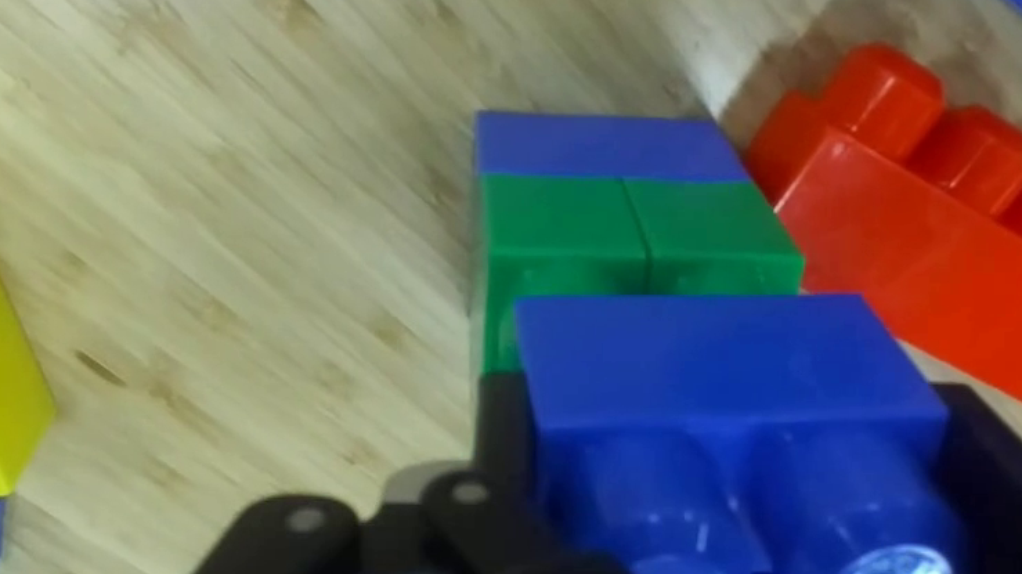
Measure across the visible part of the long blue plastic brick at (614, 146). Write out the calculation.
Physical span ≈ 6.3 cm
Edge pixels: (474, 142), (735, 151)
Apparent span = √((735 − 474)² + (151 − 142)²) = 261 px
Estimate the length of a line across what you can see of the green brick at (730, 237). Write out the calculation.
Physical span ≈ 2.9 cm
Edge pixels: (643, 237), (788, 237)
Apparent span = 788 − 643 = 145 px
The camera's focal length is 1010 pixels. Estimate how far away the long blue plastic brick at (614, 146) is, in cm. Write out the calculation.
Distance = focal length × physical span ÷ apparent span = 1010 × 6.3 ÷ 261 = 24.4 cm
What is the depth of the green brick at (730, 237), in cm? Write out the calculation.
Distance = focal length × physical span ÷ apparent span = 1010 × 2.9 ÷ 145 = 20.2 cm
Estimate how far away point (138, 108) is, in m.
0.256
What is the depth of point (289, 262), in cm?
28.1
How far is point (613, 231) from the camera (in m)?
0.201
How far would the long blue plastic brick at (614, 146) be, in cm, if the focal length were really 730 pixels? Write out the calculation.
Distance = focal length × physical span ÷ apparent span = 730 × 6.3 ÷ 261 = 17.6 cm
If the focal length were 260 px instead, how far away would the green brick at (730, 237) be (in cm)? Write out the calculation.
Distance = focal length × physical span ÷ apparent span = 260 × 2.9 ÷ 145 = 5.2 cm
